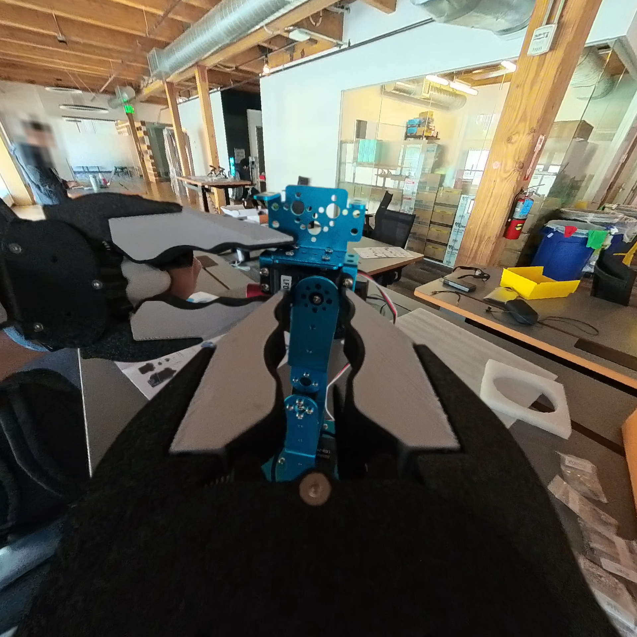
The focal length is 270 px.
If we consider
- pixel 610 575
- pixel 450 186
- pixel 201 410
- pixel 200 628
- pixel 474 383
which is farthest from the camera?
pixel 450 186

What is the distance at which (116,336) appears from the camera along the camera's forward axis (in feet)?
0.525

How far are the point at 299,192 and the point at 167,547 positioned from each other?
0.502 feet

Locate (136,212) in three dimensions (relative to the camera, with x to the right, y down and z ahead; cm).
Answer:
(-10.0, -5.8, 14.7)

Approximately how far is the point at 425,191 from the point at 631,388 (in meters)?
3.949

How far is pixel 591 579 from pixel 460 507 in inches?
14.88

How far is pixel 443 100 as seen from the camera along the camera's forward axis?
11.899 feet

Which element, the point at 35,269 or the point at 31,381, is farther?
the point at 31,381

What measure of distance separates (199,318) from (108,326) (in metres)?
0.052

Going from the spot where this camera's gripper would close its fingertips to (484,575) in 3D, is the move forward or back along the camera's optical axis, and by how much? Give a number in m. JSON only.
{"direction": "back", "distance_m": 0.111}

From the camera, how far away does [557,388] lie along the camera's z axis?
460 mm

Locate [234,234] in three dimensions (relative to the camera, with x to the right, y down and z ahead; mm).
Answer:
(-48, -48, 152)

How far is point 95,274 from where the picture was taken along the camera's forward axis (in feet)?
0.487

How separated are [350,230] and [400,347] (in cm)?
8.9

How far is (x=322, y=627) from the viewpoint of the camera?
0.121 feet

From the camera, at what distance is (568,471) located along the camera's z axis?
1.159 ft

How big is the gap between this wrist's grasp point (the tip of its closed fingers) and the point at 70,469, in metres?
1.057

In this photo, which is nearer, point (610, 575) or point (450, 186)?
point (610, 575)

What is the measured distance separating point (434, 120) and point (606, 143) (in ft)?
8.047

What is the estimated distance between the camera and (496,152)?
2.084 m

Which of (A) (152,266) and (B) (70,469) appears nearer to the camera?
(A) (152,266)

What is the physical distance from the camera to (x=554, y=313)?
1.281 metres

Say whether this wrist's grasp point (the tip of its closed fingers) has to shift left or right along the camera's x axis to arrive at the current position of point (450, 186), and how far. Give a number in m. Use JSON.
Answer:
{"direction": "right", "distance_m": 1.910}

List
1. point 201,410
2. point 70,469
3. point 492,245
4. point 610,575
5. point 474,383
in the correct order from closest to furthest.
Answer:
point 201,410 < point 610,575 < point 474,383 < point 70,469 < point 492,245

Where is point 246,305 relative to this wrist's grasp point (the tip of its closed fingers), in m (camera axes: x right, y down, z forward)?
(-0.043, 0.007, 0.008)

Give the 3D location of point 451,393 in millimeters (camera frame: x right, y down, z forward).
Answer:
(38, 21, 76)

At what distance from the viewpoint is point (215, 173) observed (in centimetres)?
449.9
